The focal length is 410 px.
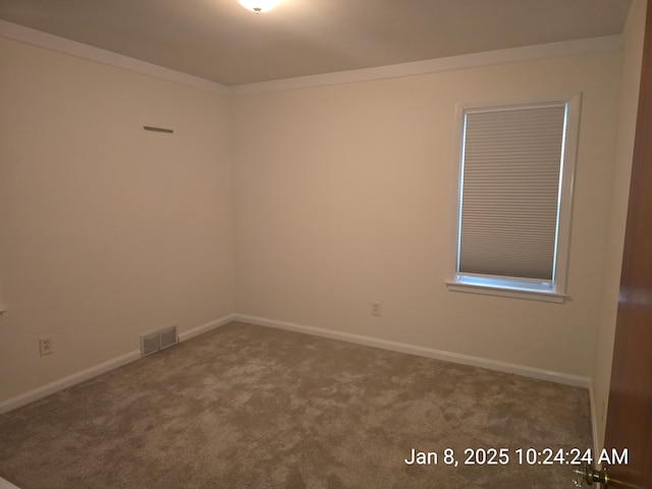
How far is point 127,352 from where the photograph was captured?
11.6 feet

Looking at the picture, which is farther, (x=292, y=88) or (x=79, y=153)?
(x=292, y=88)

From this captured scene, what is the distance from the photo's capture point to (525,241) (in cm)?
322

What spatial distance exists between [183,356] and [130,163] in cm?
173

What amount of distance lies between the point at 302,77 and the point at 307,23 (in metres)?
1.32

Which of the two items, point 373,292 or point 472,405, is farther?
point 373,292

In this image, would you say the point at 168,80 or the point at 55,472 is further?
the point at 168,80

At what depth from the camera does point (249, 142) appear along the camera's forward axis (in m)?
4.33

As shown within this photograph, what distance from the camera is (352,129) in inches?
148

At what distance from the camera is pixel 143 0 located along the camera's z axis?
2.27 meters

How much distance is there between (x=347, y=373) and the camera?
11.0 ft

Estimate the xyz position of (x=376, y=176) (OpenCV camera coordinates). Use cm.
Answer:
(45, -61, 370)

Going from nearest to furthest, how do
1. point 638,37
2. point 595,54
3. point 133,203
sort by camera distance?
point 638,37 → point 595,54 → point 133,203

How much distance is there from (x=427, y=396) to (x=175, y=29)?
3.05m

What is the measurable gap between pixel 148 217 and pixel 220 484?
92.5 inches

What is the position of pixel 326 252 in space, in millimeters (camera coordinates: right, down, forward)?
(5, 75, 4055)

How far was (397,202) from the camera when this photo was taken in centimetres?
364

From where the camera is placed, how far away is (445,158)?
11.1 feet

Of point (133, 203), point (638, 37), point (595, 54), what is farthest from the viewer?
point (133, 203)

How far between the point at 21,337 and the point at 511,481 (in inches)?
125

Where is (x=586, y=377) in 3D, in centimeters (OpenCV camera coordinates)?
(196, 100, 311)

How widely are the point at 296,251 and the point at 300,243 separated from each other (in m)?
0.08

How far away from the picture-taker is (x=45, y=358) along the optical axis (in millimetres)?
2961
